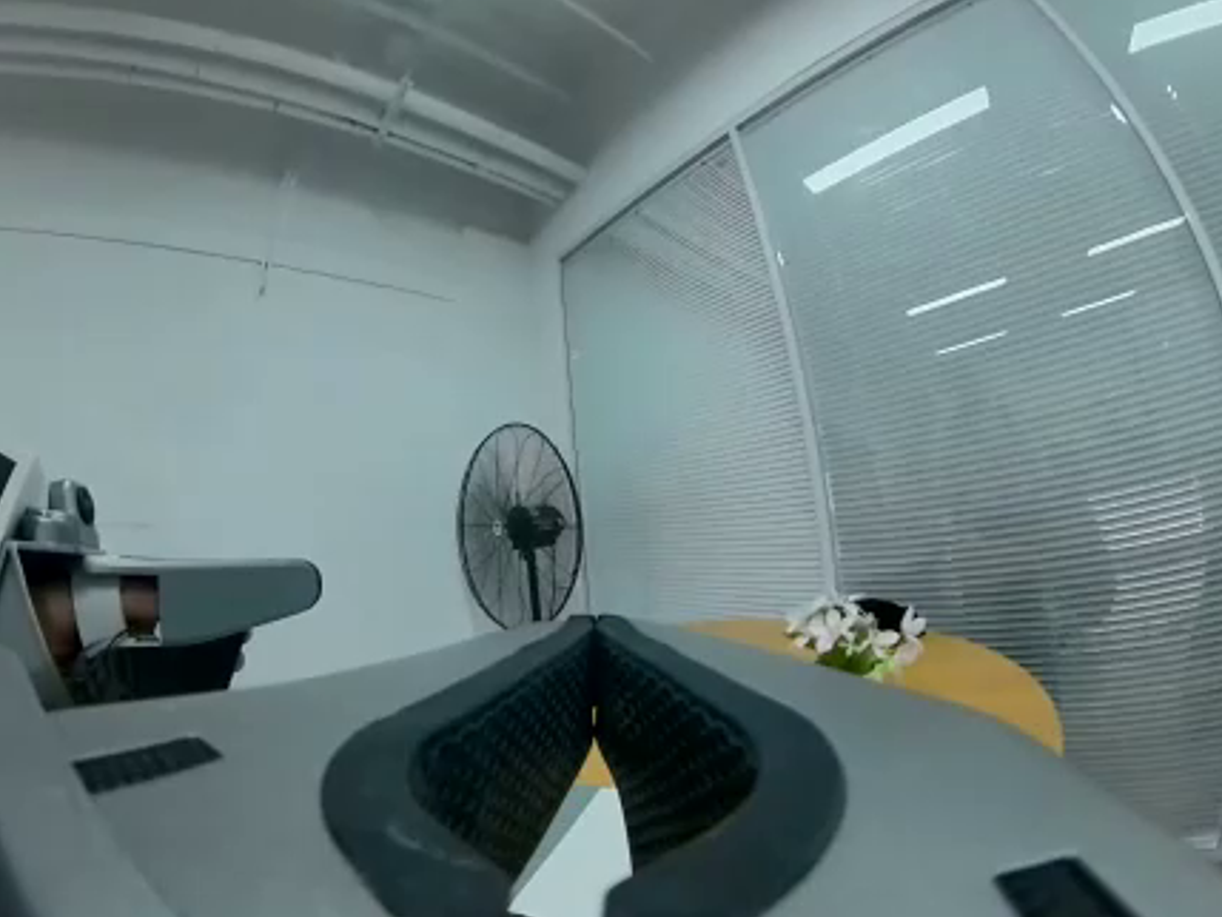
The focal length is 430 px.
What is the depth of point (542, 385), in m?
2.25
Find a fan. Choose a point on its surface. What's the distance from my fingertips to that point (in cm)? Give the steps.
Where the fingertips would meet: pixel (565, 603), depth ≈ 10.7 cm
Fan: pixel (519, 508), depth ≈ 159.1 cm
Ahead = object depth - fingertip depth = 159.1 - 10.7 = 148.4 cm
Right of the fingertips ≈ -26.7 cm
Down from the fingertips ≈ 35.1 cm
Distance = √(ahead² + right² + down²) = √(148.4² + (-26.7)² + 35.1²) = 154.8 cm
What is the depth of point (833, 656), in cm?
51.3
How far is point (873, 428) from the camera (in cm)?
102.7
